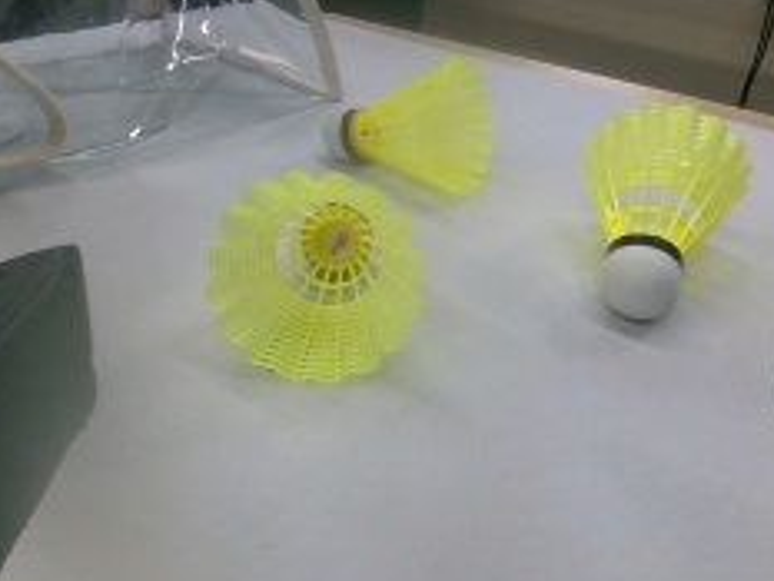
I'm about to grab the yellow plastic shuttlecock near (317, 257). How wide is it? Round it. 6 cm
